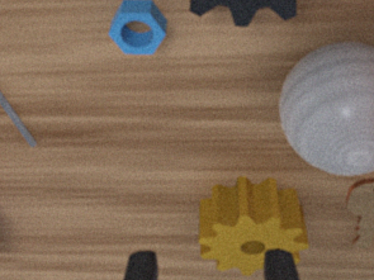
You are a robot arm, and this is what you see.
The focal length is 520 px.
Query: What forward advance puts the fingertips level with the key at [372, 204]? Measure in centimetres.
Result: 7.6
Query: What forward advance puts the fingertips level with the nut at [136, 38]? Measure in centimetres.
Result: 7.7
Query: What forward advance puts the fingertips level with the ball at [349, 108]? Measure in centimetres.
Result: 4.2
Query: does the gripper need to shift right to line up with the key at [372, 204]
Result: yes
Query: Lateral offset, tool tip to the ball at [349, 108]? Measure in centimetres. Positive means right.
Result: +4.0
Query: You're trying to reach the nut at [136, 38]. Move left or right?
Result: left
